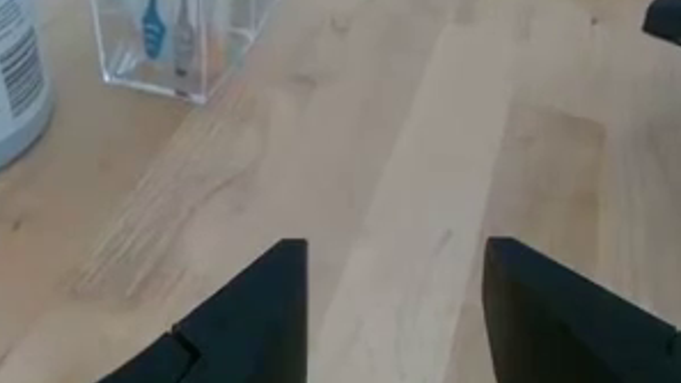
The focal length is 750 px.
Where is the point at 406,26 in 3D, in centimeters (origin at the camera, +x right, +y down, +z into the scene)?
(3.7, -9.2, 40.8)

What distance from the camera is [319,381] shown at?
0.257 m

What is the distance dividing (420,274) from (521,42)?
0.177 m

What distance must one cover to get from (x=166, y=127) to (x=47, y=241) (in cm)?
7.7

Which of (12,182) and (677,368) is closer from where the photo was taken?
(677,368)

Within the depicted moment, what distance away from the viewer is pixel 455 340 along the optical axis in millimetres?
275

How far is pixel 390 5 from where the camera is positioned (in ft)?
1.379

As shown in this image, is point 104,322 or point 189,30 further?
point 189,30

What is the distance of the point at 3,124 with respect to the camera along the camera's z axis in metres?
0.290

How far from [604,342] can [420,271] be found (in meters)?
0.220

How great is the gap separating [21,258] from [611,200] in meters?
0.246

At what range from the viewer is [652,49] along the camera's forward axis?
41.6cm

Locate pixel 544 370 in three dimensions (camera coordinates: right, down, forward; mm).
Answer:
(23, 20, 86)

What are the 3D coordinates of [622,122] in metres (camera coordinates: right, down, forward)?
(0.140, -0.035, 0.370)

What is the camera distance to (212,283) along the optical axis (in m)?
0.279

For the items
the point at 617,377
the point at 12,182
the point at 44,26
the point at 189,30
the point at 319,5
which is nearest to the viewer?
the point at 617,377

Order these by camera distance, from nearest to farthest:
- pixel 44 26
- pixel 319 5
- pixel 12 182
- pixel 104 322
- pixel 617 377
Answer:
pixel 617 377, pixel 104 322, pixel 12 182, pixel 44 26, pixel 319 5

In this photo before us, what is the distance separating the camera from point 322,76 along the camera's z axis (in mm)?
370

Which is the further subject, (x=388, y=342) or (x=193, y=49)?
(x=193, y=49)

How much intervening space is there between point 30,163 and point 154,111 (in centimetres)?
6.0

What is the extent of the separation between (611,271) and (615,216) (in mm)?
31

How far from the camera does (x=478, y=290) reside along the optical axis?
0.291 metres

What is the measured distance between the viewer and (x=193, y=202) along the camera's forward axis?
0.305 meters
